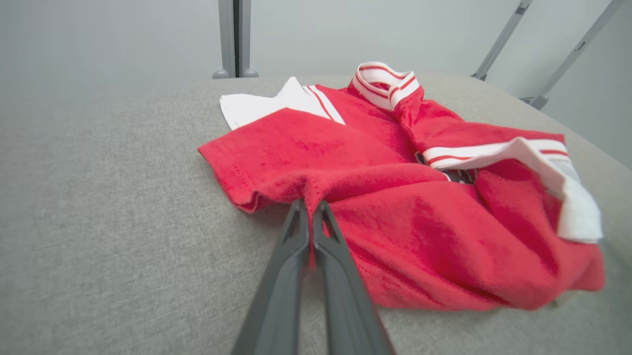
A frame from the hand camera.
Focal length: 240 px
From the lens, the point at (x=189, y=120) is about 217 mm away.
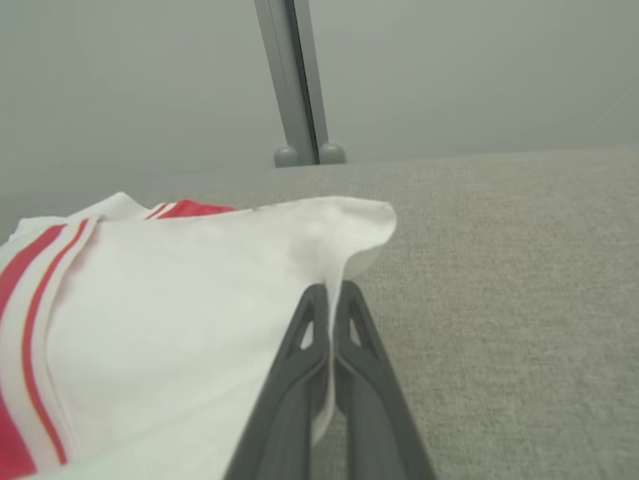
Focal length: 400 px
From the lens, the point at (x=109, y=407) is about 112 mm away.
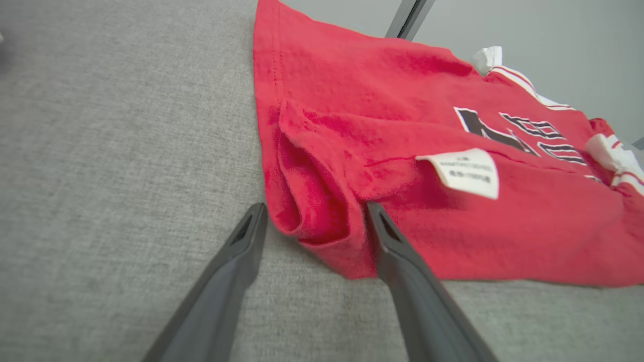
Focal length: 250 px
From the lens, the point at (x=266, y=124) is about 123 mm away.
